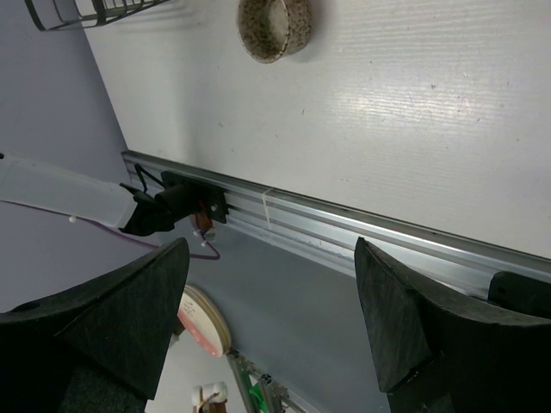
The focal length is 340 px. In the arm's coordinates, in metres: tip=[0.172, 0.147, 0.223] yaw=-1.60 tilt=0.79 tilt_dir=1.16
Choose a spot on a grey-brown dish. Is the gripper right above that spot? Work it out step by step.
Grey-brown dish: at (274, 26)
Spot straight below the gripper: (455, 118)
Gap right in the picture ~ -0.198 m
Gap up in the picture ~ 0.052 m
Picture right, in the arm's axes = (cos(yaw), sin(yaw)) = (cos(-1.60), sin(-1.60)) = (-0.029, -1.000)
Picture up, in the arm's axes = (-sin(yaw), cos(yaw)) = (1.000, -0.029)
Move = gap right * picture right + gap up * picture up = -0.198 * (-0.029, -1.000) + 0.052 * (1.000, -0.029) = (0.058, 0.196) m
Target = tip + move = (0.172, 0.147) + (0.058, 0.196) = (0.230, 0.343) m
Distance to move = sqrt(0.058**2 + 0.196**2) = 0.204 m
Lined up (within 0.02 m)? 0.204 >= 0.02, so no
